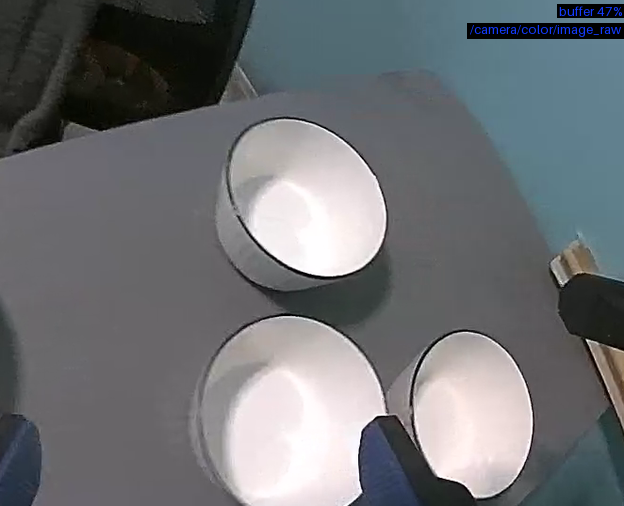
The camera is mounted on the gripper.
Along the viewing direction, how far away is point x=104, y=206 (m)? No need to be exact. 0.34
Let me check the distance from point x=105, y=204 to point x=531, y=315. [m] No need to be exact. 0.35
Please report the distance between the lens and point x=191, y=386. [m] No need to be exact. 0.32
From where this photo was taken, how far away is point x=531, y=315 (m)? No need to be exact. 0.47
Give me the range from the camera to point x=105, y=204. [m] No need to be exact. 0.34
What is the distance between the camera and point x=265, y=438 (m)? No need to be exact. 0.31
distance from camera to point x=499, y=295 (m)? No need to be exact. 0.46
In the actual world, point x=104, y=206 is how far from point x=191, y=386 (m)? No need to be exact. 0.12
